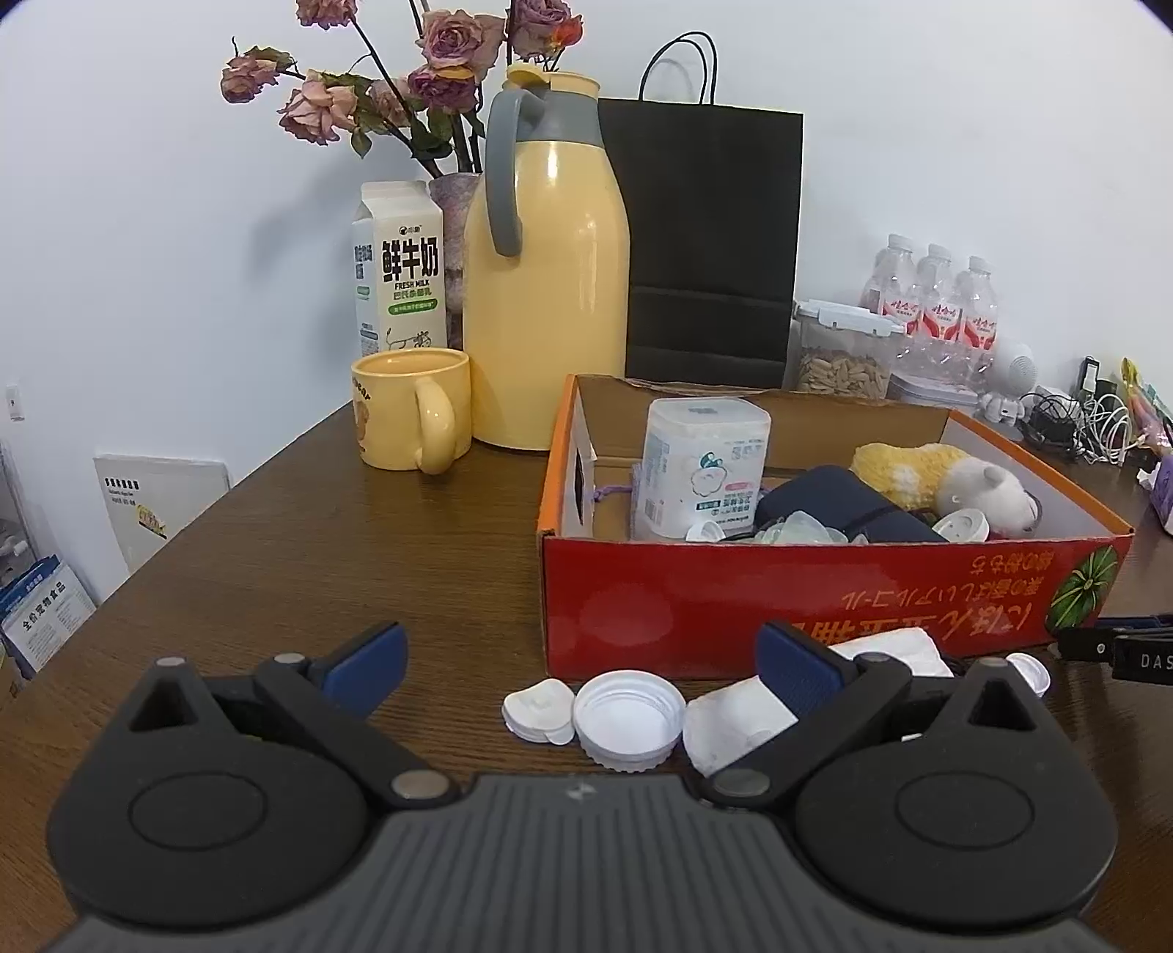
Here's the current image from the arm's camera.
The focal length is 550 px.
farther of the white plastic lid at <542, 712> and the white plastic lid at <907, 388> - The white plastic lid at <907, 388>
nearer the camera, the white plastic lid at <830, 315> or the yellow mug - The yellow mug
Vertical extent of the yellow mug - 0.076 m
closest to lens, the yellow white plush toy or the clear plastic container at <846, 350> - The yellow white plush toy
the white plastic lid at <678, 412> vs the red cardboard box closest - The red cardboard box
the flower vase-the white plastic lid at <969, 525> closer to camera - The white plastic lid
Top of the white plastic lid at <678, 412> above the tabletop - 0.085 m
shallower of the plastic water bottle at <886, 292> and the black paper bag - The black paper bag
